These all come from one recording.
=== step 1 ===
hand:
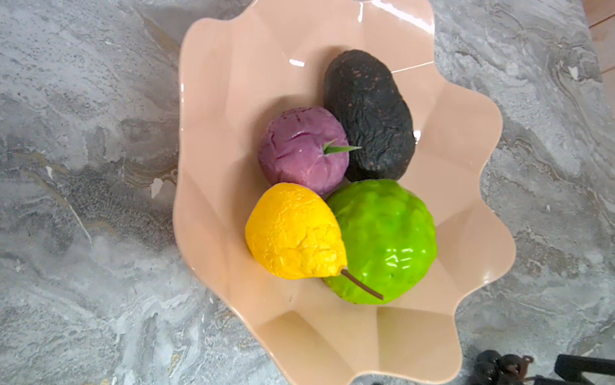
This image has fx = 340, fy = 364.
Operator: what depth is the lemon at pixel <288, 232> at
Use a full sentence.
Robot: The camera is separated from the lemon at pixel <288, 232> by 18.0 cm.
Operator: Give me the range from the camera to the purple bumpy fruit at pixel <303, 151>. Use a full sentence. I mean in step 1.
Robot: The distance between the camera and the purple bumpy fruit at pixel <303, 151> comes out to 20.3 cm.
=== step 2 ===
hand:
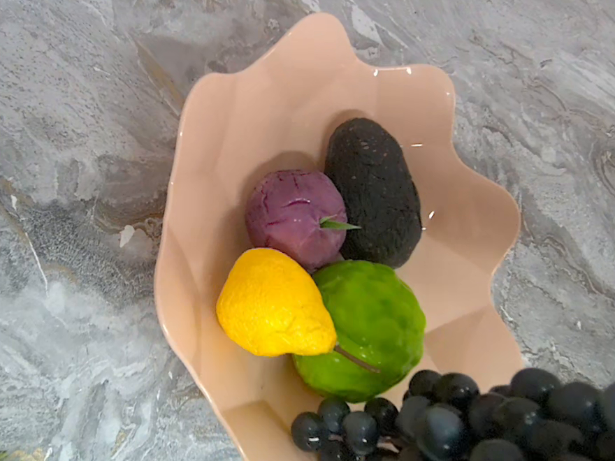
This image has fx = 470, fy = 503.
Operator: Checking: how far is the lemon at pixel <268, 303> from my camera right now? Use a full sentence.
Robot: The image puts the lemon at pixel <268, 303> at a depth of 23.2 cm.
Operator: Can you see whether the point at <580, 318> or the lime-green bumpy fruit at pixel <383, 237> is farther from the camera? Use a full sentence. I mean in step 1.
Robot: Of the pair the point at <580, 318> and the lime-green bumpy fruit at pixel <383, 237>, the one farther out is the point at <580, 318>.
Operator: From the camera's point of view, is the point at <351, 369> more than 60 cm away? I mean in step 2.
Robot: no
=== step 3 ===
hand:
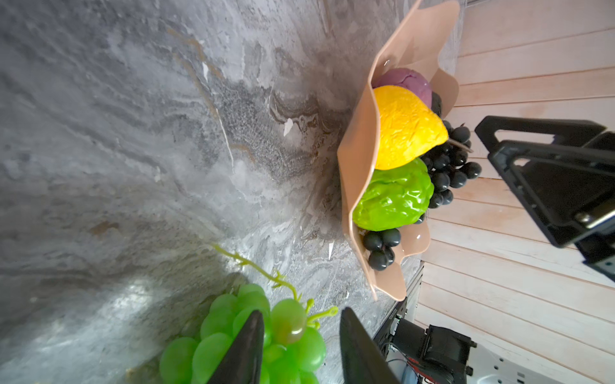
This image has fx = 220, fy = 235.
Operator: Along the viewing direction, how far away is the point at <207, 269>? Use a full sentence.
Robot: Seen from the camera, the point at <207, 269> lies at a depth of 12.6 cm.
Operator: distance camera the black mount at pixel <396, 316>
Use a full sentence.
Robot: In camera coordinates, the black mount at pixel <396, 316> has a depth of 49.7 cm.
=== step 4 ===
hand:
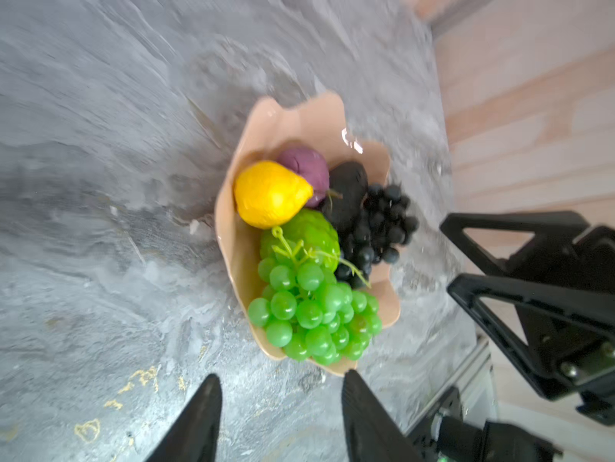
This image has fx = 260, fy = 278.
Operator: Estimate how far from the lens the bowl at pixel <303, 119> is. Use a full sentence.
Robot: The distance from the camera to the bowl at pixel <303, 119> is 26.6 cm.
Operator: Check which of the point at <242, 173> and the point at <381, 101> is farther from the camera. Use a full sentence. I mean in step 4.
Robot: Between the point at <242, 173> and the point at <381, 101>, the greater distance from the camera belongs to the point at <381, 101>.
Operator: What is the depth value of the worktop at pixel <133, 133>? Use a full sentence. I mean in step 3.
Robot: The distance from the camera to the worktop at pixel <133, 133> is 9.0 cm.
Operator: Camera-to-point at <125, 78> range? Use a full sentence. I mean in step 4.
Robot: The range from the camera to the point at <125, 78> is 20.1 cm.
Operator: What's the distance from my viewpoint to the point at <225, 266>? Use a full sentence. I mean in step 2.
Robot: Seen from the camera, the point at <225, 266> lies at a depth of 27.2 cm.
